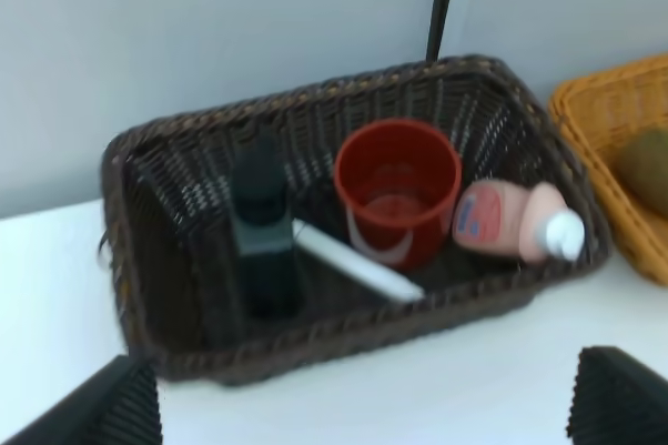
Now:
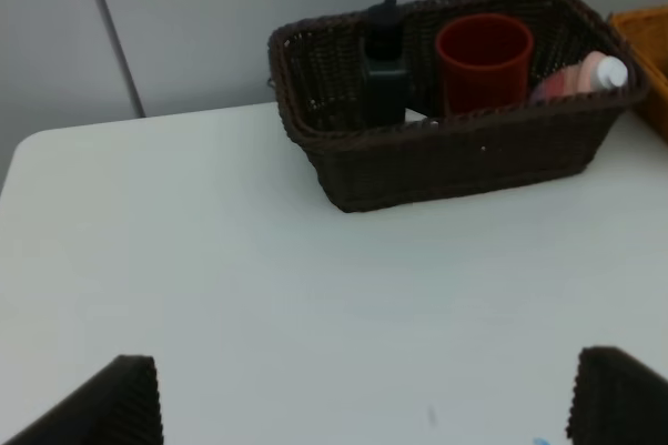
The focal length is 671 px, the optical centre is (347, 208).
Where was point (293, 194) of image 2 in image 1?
hidden
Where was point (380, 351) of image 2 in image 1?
out of view
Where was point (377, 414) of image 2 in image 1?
out of view
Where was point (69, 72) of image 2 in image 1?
out of view
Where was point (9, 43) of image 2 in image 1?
out of view
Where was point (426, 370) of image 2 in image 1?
out of view
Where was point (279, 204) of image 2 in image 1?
hidden
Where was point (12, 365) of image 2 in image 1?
out of view
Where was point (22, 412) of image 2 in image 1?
out of view
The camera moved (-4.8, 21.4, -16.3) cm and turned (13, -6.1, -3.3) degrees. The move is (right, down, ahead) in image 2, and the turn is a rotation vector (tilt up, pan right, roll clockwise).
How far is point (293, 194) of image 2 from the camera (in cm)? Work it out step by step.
In image 1: hidden, so can't triangulate
Depth ≈ 60.9 cm
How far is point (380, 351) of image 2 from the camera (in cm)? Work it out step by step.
In image 1: out of view, so can't triangulate
Depth ≈ 48.7 cm
